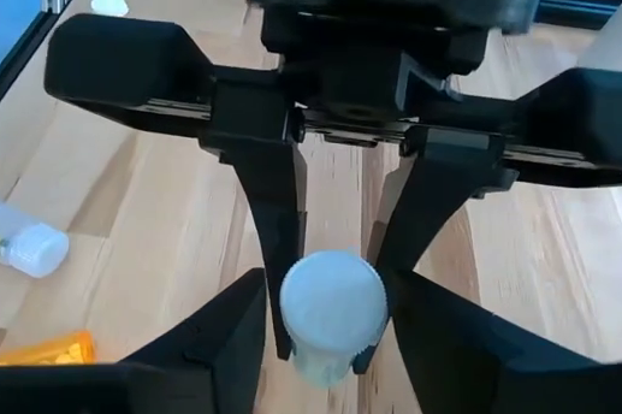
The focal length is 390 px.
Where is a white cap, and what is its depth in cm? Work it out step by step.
Position in the image: (40, 243)
Edge pixels: (26, 272), (49, 227)
Apparent span = sqrt((49 - 26)**2 + (272 - 227)**2) = 51 px
Physical span ~ 3.2 cm
Depth = focal length * physical span / apparent span = 390 * 3.2 / 51 = 24.5 cm
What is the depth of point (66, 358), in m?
0.223
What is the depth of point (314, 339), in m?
0.093
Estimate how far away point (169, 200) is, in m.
0.297
